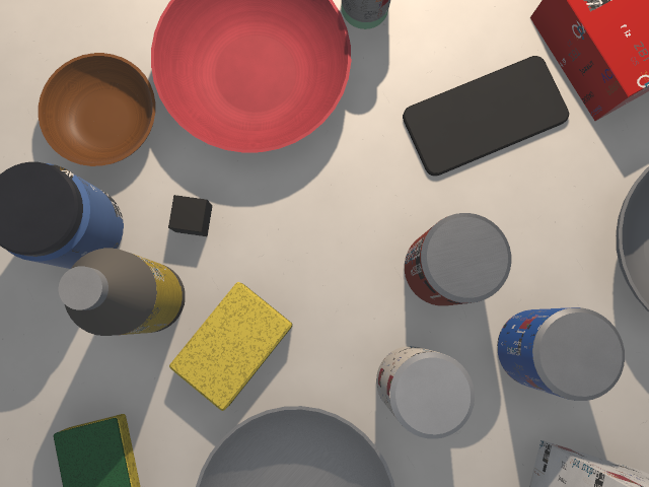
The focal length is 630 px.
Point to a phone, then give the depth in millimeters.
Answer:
[485,116], 629 millimeters

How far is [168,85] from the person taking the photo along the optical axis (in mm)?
603

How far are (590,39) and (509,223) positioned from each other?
184 mm

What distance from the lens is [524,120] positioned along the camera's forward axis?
2.064ft

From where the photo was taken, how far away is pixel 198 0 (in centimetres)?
61.5

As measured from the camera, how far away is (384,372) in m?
0.547

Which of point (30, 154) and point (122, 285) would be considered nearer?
point (122, 285)

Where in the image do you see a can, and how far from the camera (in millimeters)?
(458, 261), 509 millimeters

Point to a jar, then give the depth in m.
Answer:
(55, 215), 0.504 m

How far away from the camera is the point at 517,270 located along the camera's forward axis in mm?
619

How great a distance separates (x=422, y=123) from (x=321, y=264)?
172mm

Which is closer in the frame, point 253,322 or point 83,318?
point 83,318

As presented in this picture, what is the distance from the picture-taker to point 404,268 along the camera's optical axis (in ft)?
2.029

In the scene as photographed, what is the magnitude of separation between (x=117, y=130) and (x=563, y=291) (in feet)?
1.539

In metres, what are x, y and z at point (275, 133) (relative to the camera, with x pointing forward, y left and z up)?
(0.614, 0.048, 0.107)

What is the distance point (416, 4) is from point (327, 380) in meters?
0.393

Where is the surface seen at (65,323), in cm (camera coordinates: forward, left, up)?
(60.9, 25.0, -7.7)

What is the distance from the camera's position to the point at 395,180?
2.064ft

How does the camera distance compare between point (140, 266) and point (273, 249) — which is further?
point (273, 249)

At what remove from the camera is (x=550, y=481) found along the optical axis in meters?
0.553

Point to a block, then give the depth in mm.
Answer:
(190,215), 591 mm
